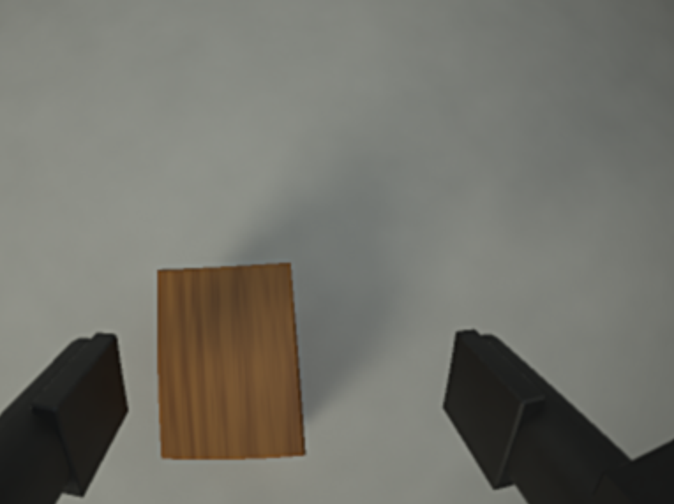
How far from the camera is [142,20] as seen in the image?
210mm

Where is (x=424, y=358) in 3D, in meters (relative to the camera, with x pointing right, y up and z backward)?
(0.037, -0.045, -0.173)

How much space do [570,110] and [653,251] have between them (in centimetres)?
10.1

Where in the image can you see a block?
[228,363]

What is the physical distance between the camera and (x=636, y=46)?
268mm

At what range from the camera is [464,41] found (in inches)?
9.21

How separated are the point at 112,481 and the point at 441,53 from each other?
278 mm

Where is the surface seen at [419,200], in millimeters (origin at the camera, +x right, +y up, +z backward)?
(39, 24, -195)

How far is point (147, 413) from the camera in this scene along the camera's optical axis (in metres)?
0.15

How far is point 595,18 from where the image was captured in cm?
27.0

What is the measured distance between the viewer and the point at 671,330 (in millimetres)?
193

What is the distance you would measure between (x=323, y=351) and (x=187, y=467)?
7.3 cm

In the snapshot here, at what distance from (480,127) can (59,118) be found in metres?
0.23

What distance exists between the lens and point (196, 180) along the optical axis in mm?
183

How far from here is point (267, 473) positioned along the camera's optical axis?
15.1 cm
